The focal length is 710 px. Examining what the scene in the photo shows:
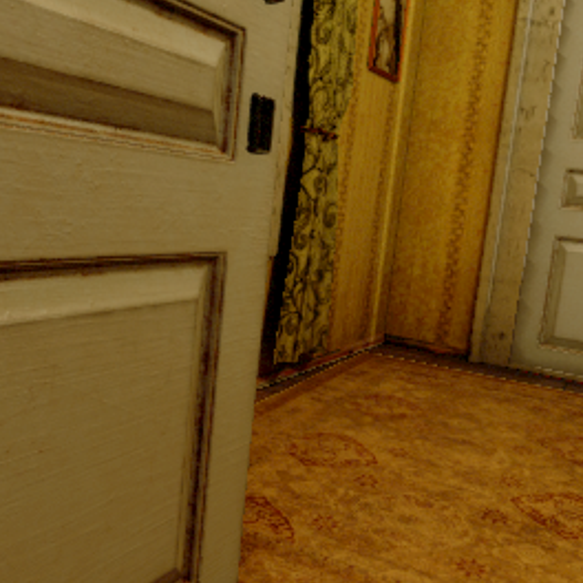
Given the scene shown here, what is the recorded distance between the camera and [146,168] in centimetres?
100

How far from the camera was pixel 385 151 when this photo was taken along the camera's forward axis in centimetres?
404

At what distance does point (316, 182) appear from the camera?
308 cm

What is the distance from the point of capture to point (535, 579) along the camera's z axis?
172 cm

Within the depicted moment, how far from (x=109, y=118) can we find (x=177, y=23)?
20 centimetres

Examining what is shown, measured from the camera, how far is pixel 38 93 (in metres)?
0.83

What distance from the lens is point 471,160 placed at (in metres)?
4.15

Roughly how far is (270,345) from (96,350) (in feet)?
7.38

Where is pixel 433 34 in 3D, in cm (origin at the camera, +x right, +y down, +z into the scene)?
(83, -151, 420)

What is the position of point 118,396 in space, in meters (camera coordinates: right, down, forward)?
(-0.25, 0.15, 1.02)

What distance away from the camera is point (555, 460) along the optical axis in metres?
2.59

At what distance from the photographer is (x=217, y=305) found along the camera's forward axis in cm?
122

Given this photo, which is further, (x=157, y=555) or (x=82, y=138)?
(x=157, y=555)

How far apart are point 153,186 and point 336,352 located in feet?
9.61

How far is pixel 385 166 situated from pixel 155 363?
319cm

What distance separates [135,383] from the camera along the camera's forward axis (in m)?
1.05

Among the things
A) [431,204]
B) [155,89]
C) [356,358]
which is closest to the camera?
[155,89]

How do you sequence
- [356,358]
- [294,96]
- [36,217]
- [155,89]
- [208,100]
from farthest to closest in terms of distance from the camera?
[356,358], [294,96], [208,100], [155,89], [36,217]

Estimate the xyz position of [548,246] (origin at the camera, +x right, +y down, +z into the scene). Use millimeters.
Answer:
(1439, -252, 4034)

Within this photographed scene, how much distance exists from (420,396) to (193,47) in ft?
8.12

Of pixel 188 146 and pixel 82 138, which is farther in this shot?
pixel 188 146

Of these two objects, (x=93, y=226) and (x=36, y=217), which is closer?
(x=36, y=217)

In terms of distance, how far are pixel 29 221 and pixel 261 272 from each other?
1.83ft
